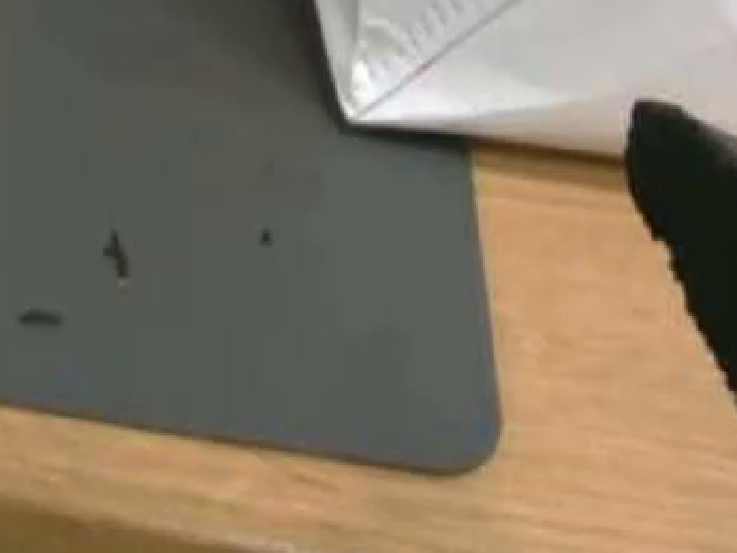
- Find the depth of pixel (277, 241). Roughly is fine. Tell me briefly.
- Roughly 25 cm from the viewpoint.
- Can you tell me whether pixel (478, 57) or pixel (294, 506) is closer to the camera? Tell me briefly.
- Looks like pixel (294, 506).
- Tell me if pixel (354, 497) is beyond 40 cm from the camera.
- No
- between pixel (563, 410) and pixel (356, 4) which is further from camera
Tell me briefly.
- The farther one is pixel (356, 4).
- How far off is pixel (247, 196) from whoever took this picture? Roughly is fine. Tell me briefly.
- Estimated at 26 cm.
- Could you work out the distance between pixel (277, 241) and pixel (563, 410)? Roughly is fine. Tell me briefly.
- Looks like 8 cm.
